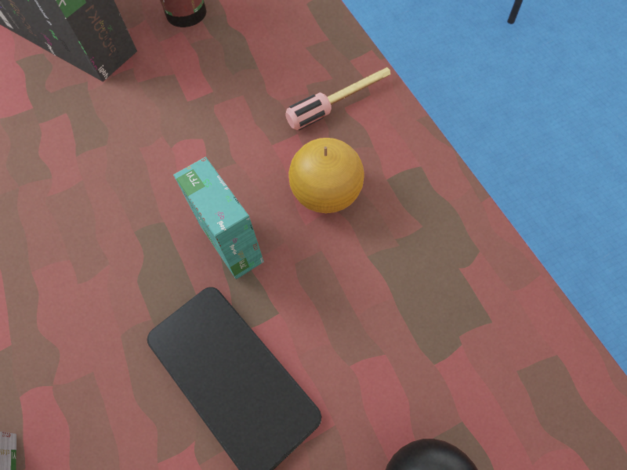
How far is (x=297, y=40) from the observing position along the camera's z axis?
1.833 feet

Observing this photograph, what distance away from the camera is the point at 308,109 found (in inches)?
18.88

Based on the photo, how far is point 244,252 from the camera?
15.58 inches

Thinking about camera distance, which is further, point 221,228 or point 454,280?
point 454,280

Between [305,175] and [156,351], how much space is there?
18.8 cm

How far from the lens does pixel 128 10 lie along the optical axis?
1.951 ft

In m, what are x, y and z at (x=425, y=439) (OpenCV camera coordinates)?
(0.075, 0.137, 0.321)

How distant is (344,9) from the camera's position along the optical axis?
22.81 inches

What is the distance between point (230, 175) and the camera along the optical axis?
47.6 centimetres

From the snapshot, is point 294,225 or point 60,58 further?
point 60,58

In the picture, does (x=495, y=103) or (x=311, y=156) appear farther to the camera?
(x=495, y=103)

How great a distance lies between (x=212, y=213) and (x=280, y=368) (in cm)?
13.3

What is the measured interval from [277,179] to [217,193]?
4.52 inches

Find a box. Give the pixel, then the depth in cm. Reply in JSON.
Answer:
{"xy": [220, 216], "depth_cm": 35.6}

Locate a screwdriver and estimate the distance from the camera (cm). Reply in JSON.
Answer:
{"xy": [323, 104], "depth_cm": 48.5}

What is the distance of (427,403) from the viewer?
37.1 cm

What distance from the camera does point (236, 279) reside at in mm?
424

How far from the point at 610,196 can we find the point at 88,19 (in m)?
1.534

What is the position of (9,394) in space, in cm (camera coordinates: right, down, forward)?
(-24.5, 12.8, 38.7)

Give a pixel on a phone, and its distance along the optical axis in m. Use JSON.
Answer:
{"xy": [234, 381], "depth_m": 0.376}
